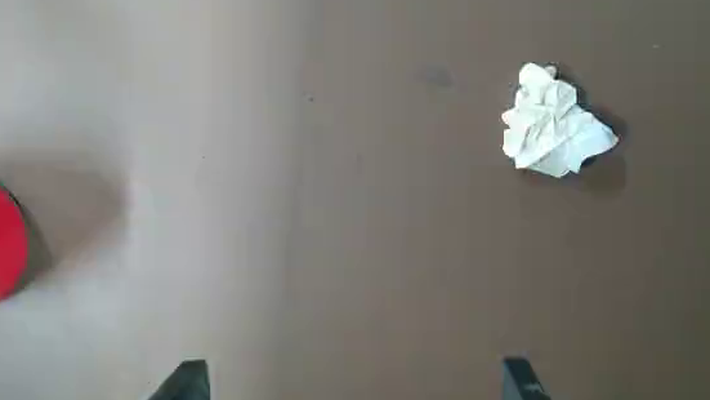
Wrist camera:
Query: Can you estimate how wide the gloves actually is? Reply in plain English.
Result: Probably around 10.9 centimeters.
